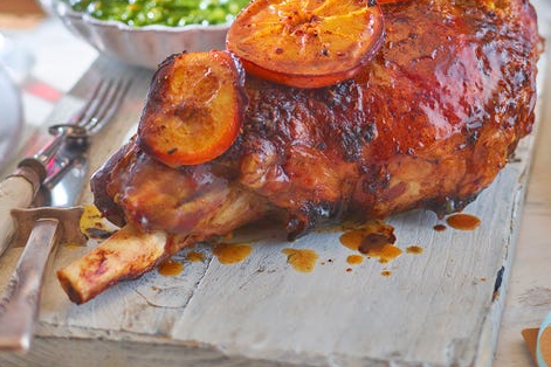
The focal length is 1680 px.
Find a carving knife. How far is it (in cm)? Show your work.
Pixel: (41, 249)
Edges: (1, 350), (83, 137)
Apparent span = √((83 - 1)² + (350 - 137)²) = 228 px
Real span ≈ 11.1 cm
Depth = focal length · real span / apparent span = 1680 · 11.1 / 228 = 81.8 cm
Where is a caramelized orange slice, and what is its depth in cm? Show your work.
Pixel: (309, 29)
Edges: (227, 46), (381, 14)
Apparent span = √((381 - 227)² + (46 - 14)²) = 157 px
Real span ≈ 7.9 cm
Depth = focal length · real span / apparent span = 1680 · 7.9 / 157 = 84.5 cm
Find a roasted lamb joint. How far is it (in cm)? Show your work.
Pixel: (346, 138)
Edges: (59, 275), (539, 50)
Apparent span = √((539 - 59)² + (275 - 50)²) = 530 px
Real span ≈ 26.6 cm
Depth = focal length · real span / apparent span = 1680 · 26.6 / 530 = 84.3 cm
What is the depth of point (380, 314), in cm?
80.0
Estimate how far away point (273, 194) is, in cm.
82.3
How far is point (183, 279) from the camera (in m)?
0.83
